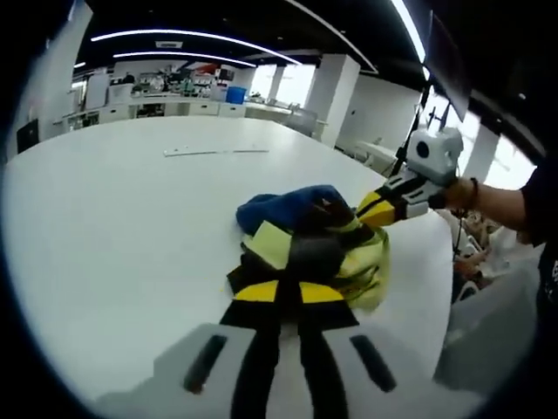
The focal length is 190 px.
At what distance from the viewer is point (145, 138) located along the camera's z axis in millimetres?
413

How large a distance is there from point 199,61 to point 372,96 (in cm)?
603.1

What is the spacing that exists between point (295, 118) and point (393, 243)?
2.910m

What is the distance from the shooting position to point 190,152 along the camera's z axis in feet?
1.276

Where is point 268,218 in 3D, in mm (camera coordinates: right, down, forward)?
(-19, 14, 193)

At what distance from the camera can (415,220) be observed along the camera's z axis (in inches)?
16.46

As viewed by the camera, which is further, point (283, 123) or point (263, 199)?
point (283, 123)

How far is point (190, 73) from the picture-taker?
164.96 inches

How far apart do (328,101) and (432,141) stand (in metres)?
4.539

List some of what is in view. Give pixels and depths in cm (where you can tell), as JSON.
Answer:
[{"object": "thin pale strip", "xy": [214, 152], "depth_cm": 42.4}, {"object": "counter", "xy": [112, 227]}]

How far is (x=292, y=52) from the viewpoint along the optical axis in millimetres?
4255

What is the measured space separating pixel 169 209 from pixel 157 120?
708 mm

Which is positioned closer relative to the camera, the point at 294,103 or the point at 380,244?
the point at 380,244

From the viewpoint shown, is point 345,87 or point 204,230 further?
point 345,87

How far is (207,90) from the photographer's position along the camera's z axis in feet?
15.089

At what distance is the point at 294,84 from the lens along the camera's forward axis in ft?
16.943

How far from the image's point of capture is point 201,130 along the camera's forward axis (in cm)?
58.4

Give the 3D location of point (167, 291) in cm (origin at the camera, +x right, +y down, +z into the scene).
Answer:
(-10.6, 7.7, 12.6)
